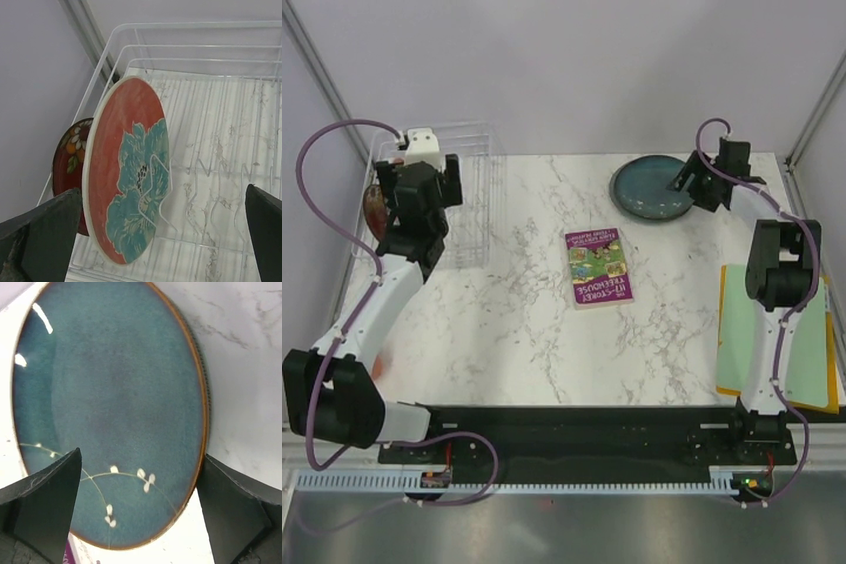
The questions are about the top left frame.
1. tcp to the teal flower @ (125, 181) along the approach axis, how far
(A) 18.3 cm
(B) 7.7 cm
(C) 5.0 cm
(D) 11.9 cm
(D) 11.9 cm
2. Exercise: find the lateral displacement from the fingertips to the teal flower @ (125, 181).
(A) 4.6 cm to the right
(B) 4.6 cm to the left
(B) 4.6 cm to the left
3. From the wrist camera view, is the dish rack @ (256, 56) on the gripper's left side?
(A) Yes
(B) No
(B) No
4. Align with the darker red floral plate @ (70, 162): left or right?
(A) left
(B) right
(A) left
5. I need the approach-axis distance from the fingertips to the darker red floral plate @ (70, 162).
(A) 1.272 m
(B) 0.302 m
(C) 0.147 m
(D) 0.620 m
(C) 0.147 m
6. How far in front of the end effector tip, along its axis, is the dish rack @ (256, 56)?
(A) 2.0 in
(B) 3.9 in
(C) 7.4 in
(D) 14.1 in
(D) 14.1 in
